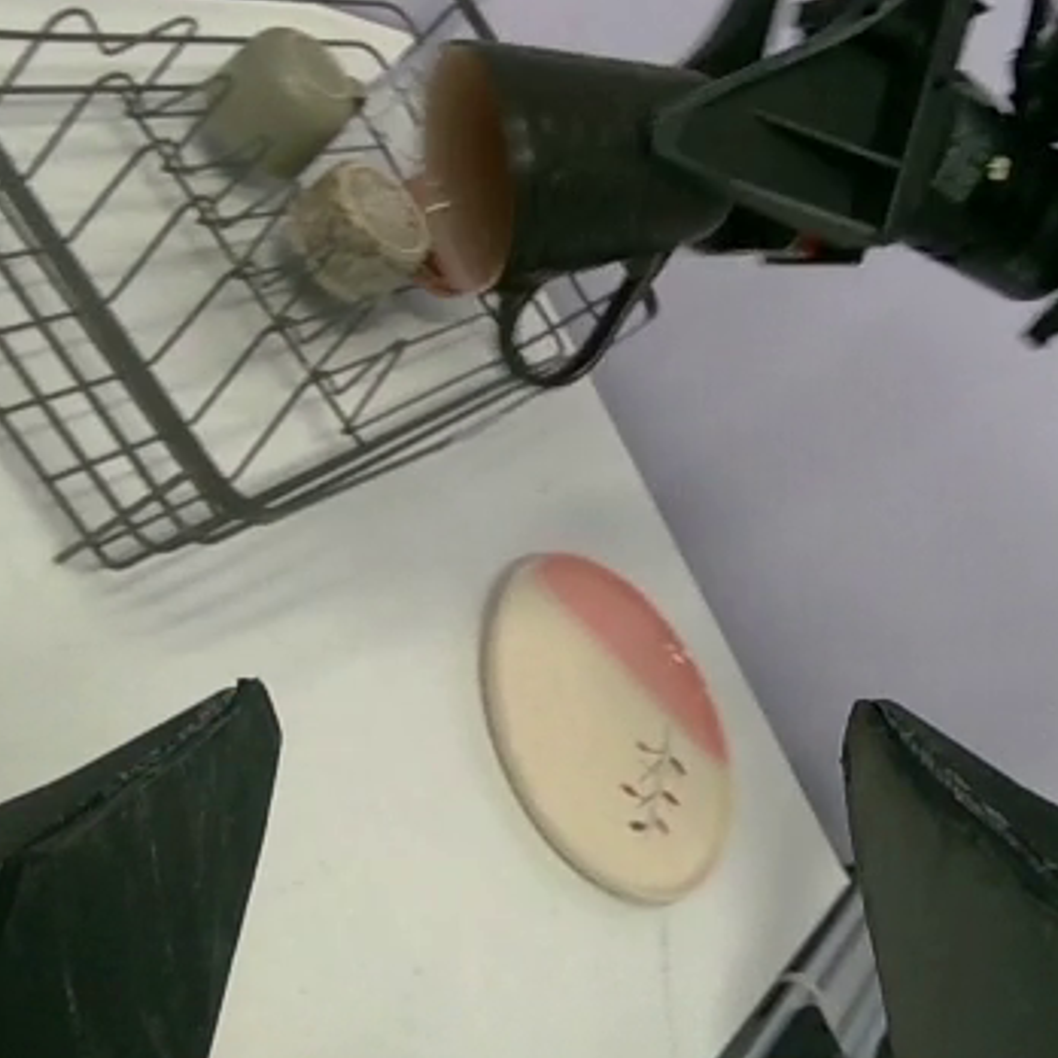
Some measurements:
the olive cup seen at 275,98 how wide Answer: 80 millimeters
Which of these is closer to the viewer: the olive cup seen at 275,98 or the mug seen at 579,150? Answer: the mug
How far is the brown cup seen at 360,229 from where the picture was taken? Answer: 601 millimeters
